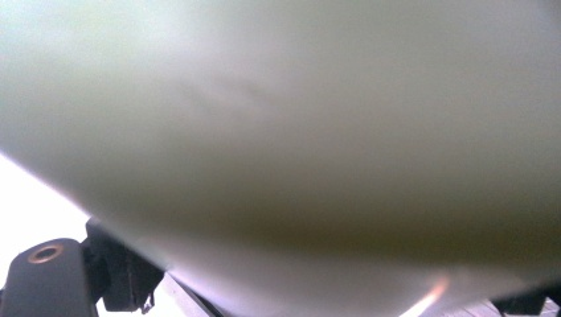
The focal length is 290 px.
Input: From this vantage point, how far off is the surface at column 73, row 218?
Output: It's roughly 21.4 centimetres from the lens.
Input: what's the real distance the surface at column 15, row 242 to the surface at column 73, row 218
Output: Just about 3.8 centimetres.
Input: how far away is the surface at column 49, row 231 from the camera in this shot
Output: Maybe 20.8 centimetres.
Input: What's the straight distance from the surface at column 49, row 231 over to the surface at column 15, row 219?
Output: That's roughly 3.2 centimetres.
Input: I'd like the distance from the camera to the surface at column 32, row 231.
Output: I'd say 20.8 centimetres.
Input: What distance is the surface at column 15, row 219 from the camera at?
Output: I'd say 21.4 centimetres.
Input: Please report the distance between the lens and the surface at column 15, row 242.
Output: About 20.4 centimetres.
